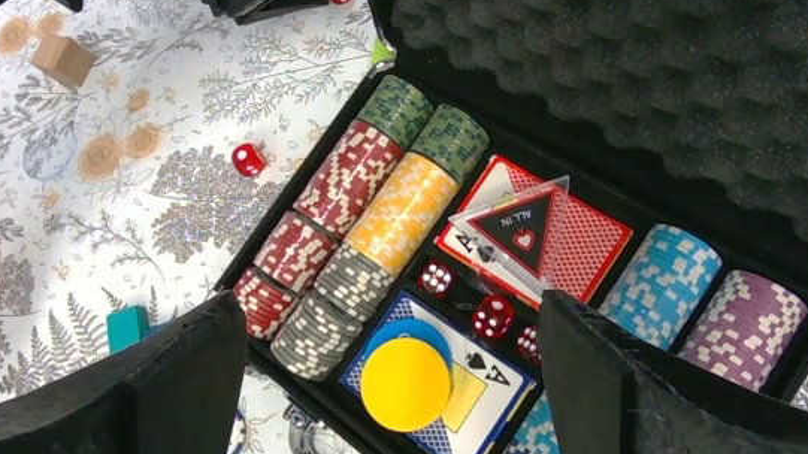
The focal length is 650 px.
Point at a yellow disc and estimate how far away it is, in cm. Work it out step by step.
Pixel: (404, 371)
Edges: (406, 338), (406, 430)
Size in pixels = 430 - 338 = 92 px
Real size ≈ 4.9 cm
Depth = focal length * real size / size in pixels = 650 * 4.9 / 92 = 34.6 cm
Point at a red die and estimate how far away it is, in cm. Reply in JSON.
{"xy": [496, 314], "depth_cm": 35.9}
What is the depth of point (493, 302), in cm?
36.3
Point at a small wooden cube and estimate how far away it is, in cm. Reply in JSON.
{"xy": [64, 60], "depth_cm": 52.9}
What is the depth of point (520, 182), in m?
0.378
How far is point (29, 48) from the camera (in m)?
0.579
